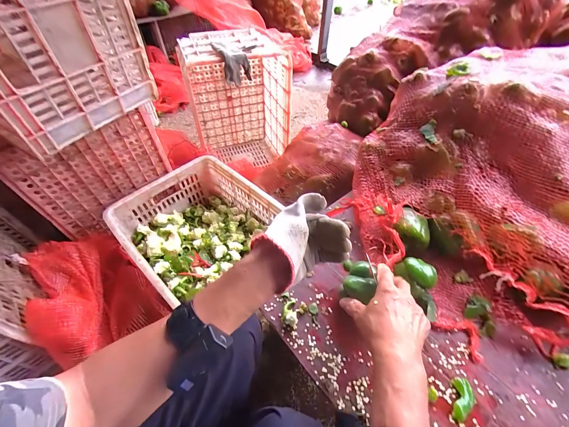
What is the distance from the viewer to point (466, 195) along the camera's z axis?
472 mm

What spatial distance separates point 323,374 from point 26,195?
30.30 inches

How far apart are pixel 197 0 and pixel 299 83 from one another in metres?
0.87

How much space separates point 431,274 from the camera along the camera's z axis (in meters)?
0.44

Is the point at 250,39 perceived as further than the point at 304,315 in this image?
Yes

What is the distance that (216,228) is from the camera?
2.556ft

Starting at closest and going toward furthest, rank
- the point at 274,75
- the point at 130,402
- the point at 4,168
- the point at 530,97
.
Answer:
1. the point at 130,402
2. the point at 530,97
3. the point at 4,168
4. the point at 274,75

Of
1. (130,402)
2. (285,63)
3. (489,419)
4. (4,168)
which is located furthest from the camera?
(285,63)

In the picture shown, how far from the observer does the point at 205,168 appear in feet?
2.79

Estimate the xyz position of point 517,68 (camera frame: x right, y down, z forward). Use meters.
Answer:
(0.530, -0.330, 0.587)

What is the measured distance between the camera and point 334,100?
3.042 feet

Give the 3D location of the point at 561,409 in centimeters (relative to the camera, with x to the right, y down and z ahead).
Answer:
(39.6, 28.1, 37.0)

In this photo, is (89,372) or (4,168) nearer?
(89,372)

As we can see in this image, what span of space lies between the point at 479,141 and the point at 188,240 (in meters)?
0.75

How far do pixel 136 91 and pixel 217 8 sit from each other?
1.53m

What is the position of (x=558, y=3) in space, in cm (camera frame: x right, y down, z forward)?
(73.4, -56.0, 69.1)

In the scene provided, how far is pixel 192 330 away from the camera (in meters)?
0.29

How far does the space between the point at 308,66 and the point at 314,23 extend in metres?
0.70

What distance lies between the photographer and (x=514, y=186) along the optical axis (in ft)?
1.52

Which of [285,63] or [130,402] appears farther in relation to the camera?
[285,63]

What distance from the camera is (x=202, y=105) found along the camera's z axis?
113.5cm

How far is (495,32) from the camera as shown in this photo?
2.395 feet

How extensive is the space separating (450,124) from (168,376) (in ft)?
2.08
